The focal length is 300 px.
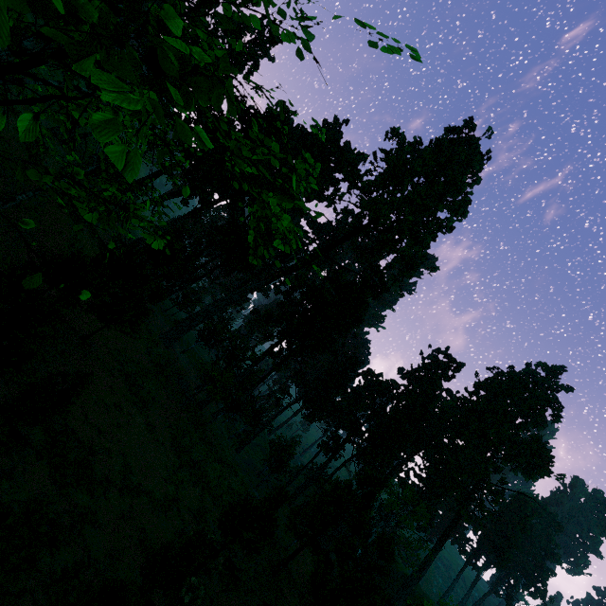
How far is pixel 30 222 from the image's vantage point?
555cm

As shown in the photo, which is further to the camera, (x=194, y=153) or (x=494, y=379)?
(x=494, y=379)

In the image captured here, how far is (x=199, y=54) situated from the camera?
122 inches

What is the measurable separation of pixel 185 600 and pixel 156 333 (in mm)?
26482

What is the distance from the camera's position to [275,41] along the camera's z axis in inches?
1503

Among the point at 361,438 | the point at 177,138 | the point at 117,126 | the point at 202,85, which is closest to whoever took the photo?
the point at 117,126

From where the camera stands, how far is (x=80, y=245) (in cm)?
2531

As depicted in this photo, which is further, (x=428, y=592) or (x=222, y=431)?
(x=428, y=592)

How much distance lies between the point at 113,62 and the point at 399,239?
121 feet

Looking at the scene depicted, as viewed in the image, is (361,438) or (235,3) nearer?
(235,3)

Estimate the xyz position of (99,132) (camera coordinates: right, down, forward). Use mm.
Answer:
(-1218, -1025, 1816)

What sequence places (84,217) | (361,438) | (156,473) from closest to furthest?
(84,217), (156,473), (361,438)

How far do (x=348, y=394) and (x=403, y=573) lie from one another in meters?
39.5

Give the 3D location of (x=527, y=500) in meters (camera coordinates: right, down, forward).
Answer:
(50.79, 44.59, 68.44)

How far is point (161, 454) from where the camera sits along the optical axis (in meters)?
20.6

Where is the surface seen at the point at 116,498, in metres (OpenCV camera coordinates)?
(-8.64, 9.07, 14.06)

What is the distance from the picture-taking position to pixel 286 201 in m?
8.52

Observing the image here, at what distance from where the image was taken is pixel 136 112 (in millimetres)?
2016

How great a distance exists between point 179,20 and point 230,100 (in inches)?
28.9

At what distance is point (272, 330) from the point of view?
70.3 meters

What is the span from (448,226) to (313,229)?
2963 cm

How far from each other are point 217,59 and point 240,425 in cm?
5704

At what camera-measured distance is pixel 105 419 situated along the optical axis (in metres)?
17.2
